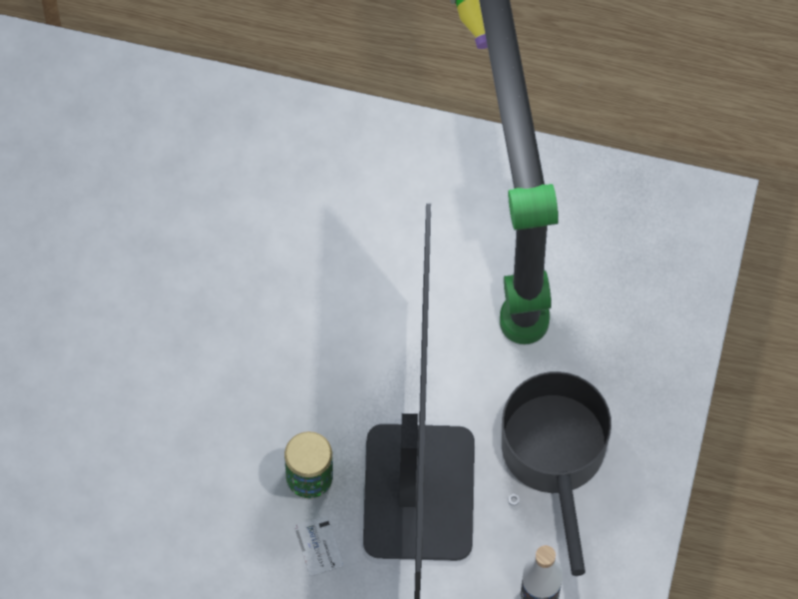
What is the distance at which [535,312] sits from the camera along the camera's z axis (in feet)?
17.806

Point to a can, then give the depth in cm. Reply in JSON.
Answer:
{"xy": [308, 464], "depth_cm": 530.5}

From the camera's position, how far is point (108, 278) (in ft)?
18.171

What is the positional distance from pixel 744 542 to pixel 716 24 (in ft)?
3.417

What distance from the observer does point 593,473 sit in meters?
5.393

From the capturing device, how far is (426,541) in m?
5.365

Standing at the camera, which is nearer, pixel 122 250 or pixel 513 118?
pixel 513 118

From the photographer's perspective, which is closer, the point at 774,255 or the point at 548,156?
the point at 548,156

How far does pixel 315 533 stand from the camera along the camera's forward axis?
5.378 metres

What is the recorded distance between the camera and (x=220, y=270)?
554.5 centimetres

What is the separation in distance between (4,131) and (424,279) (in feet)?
3.096

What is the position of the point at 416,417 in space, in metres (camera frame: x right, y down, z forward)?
(0.026, 0.176, 5.154)

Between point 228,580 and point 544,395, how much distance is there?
0.577 metres

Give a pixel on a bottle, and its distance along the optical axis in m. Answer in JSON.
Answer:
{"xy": [542, 576], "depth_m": 5.171}

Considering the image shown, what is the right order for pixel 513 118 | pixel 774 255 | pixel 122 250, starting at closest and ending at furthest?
pixel 513 118 < pixel 122 250 < pixel 774 255

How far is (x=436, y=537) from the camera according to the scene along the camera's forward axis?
5368mm

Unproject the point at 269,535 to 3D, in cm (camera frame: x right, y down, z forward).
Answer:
(-20.0, 36.5, 537.7)

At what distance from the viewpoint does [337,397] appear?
546.4 cm

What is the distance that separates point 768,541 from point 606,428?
95.9 cm
